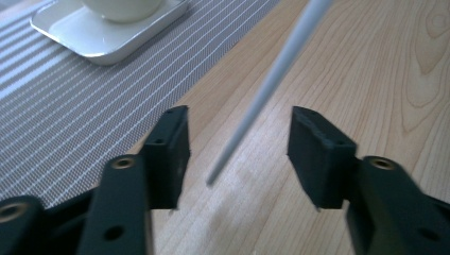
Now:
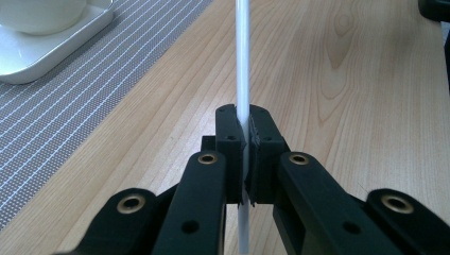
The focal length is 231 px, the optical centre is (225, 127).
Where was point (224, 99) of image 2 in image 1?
[295, 96]
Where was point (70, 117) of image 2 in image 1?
[145, 99]
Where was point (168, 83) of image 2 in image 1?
[237, 75]
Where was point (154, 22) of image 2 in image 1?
[225, 15]
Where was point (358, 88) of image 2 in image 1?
out of view
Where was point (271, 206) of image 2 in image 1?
[344, 212]
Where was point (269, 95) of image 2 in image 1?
[344, 96]
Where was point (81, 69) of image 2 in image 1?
[156, 56]
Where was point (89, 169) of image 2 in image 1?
hidden
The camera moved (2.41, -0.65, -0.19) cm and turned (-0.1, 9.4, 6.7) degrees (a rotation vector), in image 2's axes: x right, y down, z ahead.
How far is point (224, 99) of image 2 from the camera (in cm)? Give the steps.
In image 1: (295, 96)
Lens distortion: small
Without the rotation = (295, 96) rotated by (0.1, -9.4, -6.7) degrees = (251, 91)
Shift in x = 251 - 224 = 27 px
Pixels from centre = 251 - 225 = 26 px
Depth = (focal length · move right - pixels from centre · move ahead) / shift = (231 · 2.41 - 26 · (-0.19)) / 27 = (556.71 - (-4.94)) / 27 = 561.65 / 27 = 20.8 cm
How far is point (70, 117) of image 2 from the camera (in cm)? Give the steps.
In image 1: (145, 99)
Lens distortion: small
Without the rotation = (145, 99) rotated by (0.1, -9.4, -6.7) degrees = (97, 109)
Shift in x = 97 - 70 = 27 px
Pixels from centre = 97 - 225 = -128 px
Depth = (focal length · move right - pixels from centre · move ahead) / shift = (231 · 2.41 - (-128) · (-0.19)) / 27 = (556.71 - 24.32) / 27 = 532.39 / 27 = 19.7 cm
